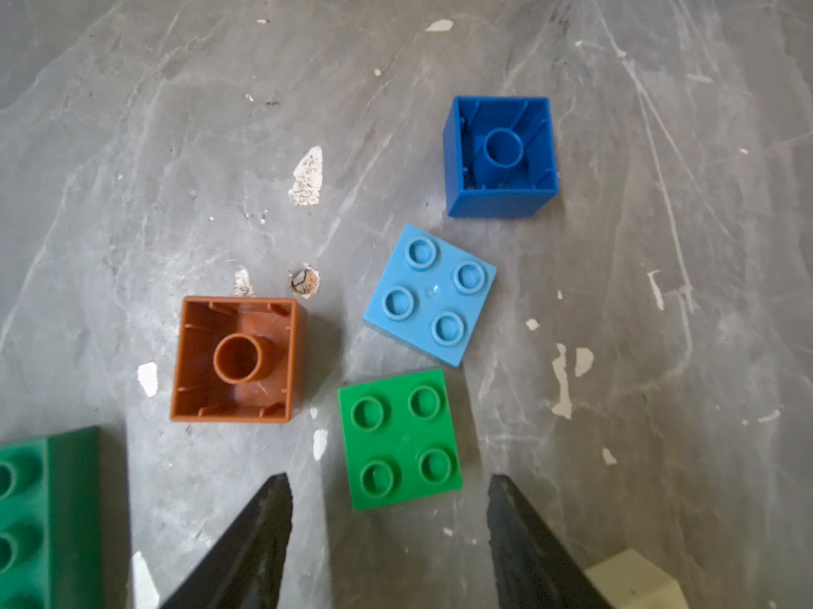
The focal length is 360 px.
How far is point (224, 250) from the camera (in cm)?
13.0
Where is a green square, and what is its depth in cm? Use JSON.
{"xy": [397, 422], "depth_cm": 10.6}
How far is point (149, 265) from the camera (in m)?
0.127
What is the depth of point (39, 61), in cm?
13.8
